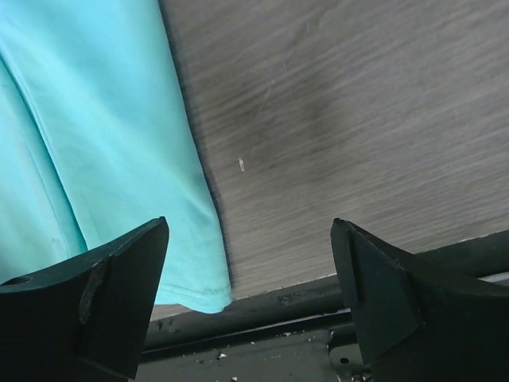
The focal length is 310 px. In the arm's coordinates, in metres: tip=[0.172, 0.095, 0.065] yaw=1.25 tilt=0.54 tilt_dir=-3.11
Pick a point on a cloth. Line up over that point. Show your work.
Cloth: at (99, 159)
Going straight down, the gripper lands at: (268, 190)
Gap right in the image ≈ -0.115 m
Gap up in the image ≈ 0.013 m
Image right, in the arm's axes = (cos(yaw), sin(yaw)) = (cos(1.25), sin(1.25)) = (0.315, 0.949)
Image up, in the arm's axes = (-sin(yaw), cos(yaw)) = (-0.949, 0.315)
Move = gap right × image right + gap up × image up = -0.115 × (0.315, 0.949) + 0.013 × (-0.949, 0.315) = (-0.049, -0.105) m
Target = tip + move = (0.172, 0.095) + (-0.049, -0.105) = (0.123, -0.010) m
Distance to move = √((-0.049)² + (-0.105)²) = 0.116 m
Lined up before moving (within 0.02 m)? 0.116 ≥ 0.02, so no
